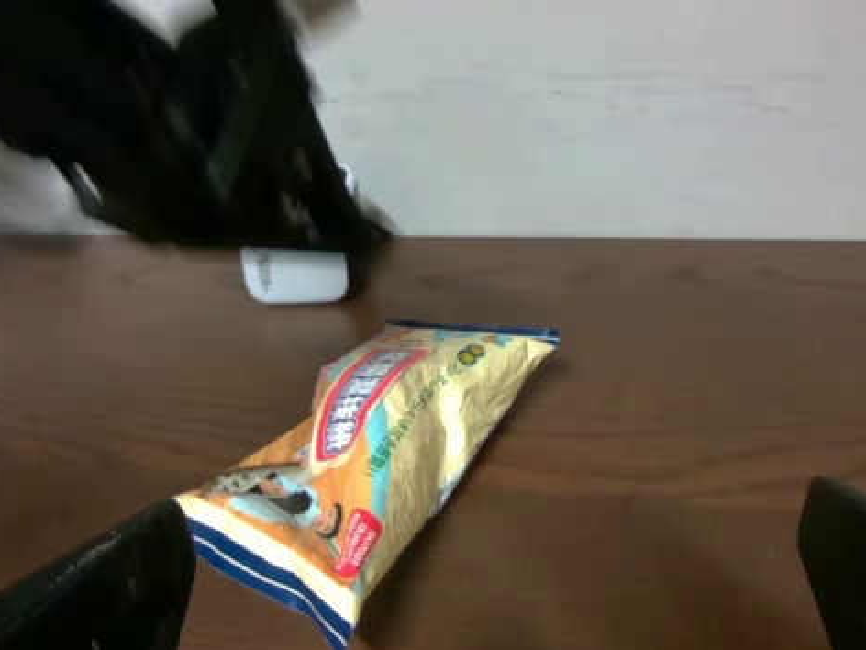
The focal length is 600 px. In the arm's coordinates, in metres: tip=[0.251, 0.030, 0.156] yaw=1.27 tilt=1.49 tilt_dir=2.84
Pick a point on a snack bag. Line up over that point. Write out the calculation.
Snack bag: at (307, 520)
Spot straight below the gripper: below the picture
Error right in the picture: about -0.073 m
Error up in the picture: about 0.099 m
Picture right, in the arm's axes = (cos(yaw), sin(yaw)) = (cos(1.27), sin(1.27)) = (0.296, 0.955)
Picture up, in the arm's axes = (-sin(yaw), cos(yaw)) = (-0.955, 0.296)
Move = error right * picture right + error up * picture up = -0.073 * (0.296, 0.955) + 0.099 * (-0.955, 0.296) = (-0.116, -0.040) m
New position = tip + move = (0.251, 0.030) + (-0.116, -0.040) = (0.135, -0.010) m
Distance to move = sqrt((-0.116)^2 + (-0.040)^2) = 0.123 m
Lined up to begin with (within 0.02 m)? 0.123 >= 0.02, so no
